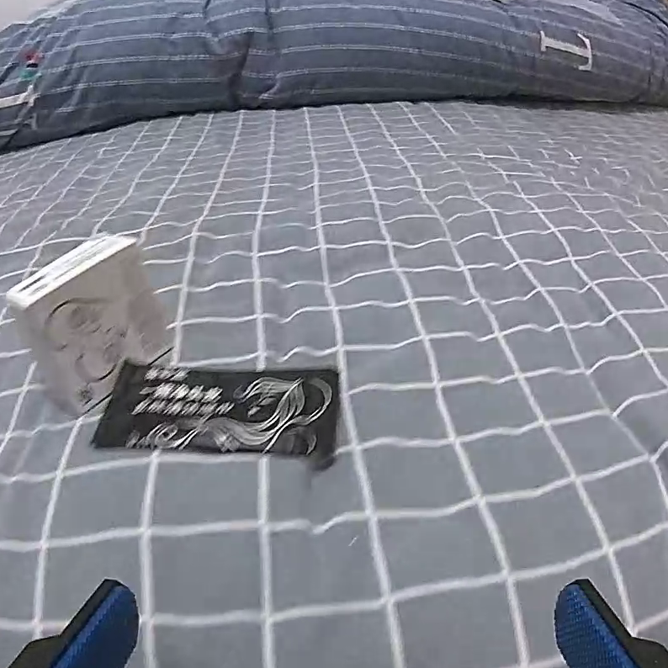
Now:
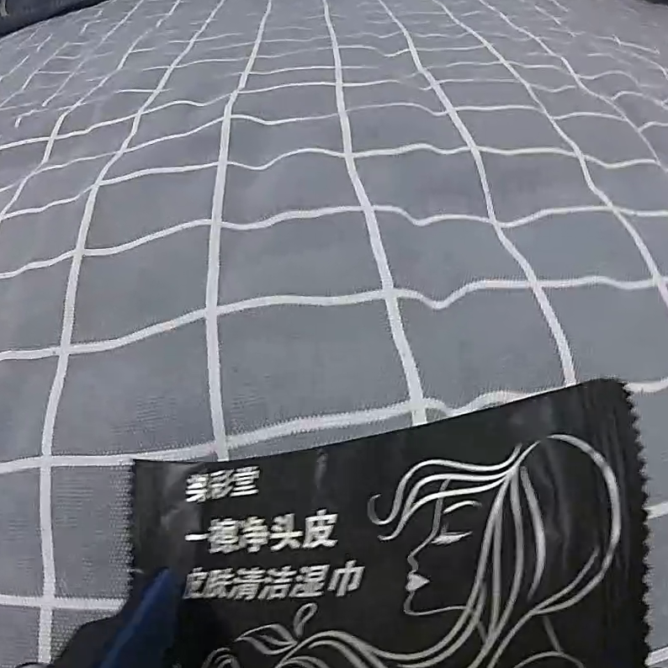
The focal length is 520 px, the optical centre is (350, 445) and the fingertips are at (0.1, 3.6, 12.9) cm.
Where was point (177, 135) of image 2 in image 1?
[165, 243]
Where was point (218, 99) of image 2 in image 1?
[190, 222]
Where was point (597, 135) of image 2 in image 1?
[411, 230]
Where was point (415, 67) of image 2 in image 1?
[313, 197]
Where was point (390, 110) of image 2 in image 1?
[284, 228]
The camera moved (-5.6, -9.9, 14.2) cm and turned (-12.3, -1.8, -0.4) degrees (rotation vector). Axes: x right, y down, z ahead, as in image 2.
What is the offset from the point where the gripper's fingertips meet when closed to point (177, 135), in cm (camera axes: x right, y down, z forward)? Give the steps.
Same point in image 1: (165, 243)
Lens distortion: too large to triangulate
Estimated depth ≈ 18.5 cm
Right of the camera ≈ -7.4 cm
Down from the camera ≈ -13.3 cm
Offset = (right, down, depth) − fingertips = (-7.4, -13.3, 18.5) − (0.1, 3.6, 12.9) = (-7.5, -16.9, 5.6) cm
If I closed now, would that point be between the fingertips? no
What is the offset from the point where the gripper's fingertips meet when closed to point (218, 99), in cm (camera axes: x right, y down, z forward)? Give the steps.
Same point in image 1: (190, 222)
Lens distortion: too large to triangulate
Estimated depth ≈ 20.4 cm
Right of the camera ≈ -6.4 cm
Down from the camera ≈ -16.6 cm
Offset = (right, down, depth) − fingertips = (-6.4, -16.6, 20.4) − (0.1, 3.6, 12.9) = (-6.5, -20.2, 7.5) cm
If I closed now, would that point be between the fingertips? no
